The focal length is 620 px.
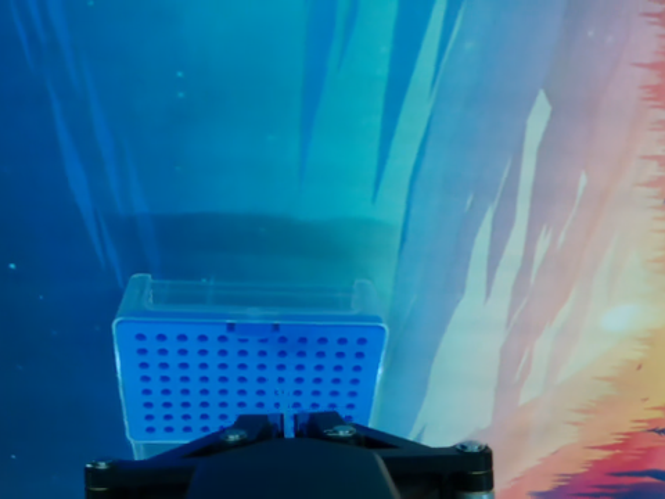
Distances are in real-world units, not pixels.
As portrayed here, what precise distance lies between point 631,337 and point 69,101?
30.2cm

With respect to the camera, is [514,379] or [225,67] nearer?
[225,67]

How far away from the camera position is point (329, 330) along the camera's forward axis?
0.932ft

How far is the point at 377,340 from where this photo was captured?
0.291m

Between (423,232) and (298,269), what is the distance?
6.2 centimetres

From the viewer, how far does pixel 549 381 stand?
1.184ft

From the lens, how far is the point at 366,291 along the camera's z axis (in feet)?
1.028

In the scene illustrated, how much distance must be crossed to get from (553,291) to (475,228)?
0.060m

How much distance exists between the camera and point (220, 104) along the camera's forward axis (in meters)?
0.253

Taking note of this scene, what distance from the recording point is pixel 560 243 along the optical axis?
12.10 inches

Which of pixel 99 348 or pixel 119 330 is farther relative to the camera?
pixel 99 348

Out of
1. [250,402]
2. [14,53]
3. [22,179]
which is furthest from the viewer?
[250,402]

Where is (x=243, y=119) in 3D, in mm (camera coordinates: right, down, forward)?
(-37, -53, 257)

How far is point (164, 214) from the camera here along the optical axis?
279 mm

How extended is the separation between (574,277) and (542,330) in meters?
0.035

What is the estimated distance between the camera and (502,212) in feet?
0.967

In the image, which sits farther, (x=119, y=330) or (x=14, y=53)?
(x=119, y=330)

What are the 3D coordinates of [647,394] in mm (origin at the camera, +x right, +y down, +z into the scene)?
(181, 84, 373)

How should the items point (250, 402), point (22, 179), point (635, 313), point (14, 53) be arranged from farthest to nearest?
point (635, 313) → point (250, 402) → point (22, 179) → point (14, 53)

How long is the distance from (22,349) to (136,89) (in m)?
0.159

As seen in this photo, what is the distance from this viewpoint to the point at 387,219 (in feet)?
0.956

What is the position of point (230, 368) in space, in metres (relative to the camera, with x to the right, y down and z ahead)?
(-0.048, 0.056, 0.291)

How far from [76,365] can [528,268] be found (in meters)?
0.238
